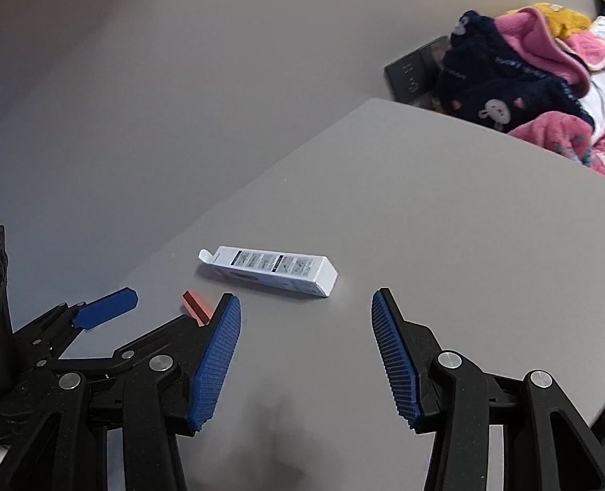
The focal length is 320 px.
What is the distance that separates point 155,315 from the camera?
0.373 metres

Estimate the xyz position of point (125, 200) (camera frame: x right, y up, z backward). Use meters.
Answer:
(-0.258, 0.061, -0.416)

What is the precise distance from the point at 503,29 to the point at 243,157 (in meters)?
0.464

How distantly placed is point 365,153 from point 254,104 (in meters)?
0.174

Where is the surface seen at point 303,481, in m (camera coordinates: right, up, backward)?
(0.000, -0.164, -0.179)

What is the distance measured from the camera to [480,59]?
388mm

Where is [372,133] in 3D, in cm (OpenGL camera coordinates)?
(9.8, 15.5, -42.5)

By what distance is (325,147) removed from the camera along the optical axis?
1.503 feet

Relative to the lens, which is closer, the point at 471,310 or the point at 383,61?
the point at 471,310

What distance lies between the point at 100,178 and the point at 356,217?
0.351m

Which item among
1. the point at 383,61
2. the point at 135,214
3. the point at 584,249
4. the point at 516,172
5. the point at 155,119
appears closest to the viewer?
the point at 584,249

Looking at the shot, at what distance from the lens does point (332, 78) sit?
0.455 metres

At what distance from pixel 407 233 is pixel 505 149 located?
0.152 m

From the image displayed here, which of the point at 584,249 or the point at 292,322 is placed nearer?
the point at 584,249

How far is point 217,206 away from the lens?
482 millimetres

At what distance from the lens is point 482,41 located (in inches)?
14.72

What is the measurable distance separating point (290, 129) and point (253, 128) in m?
0.059

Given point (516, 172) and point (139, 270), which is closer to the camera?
point (516, 172)

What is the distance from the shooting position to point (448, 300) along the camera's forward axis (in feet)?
0.734

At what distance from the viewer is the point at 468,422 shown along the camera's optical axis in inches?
2.21

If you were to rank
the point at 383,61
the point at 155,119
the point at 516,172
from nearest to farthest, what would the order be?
1. the point at 516,172
2. the point at 155,119
3. the point at 383,61

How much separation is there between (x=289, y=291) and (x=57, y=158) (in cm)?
36.4

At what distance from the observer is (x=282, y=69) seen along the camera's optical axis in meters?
0.417
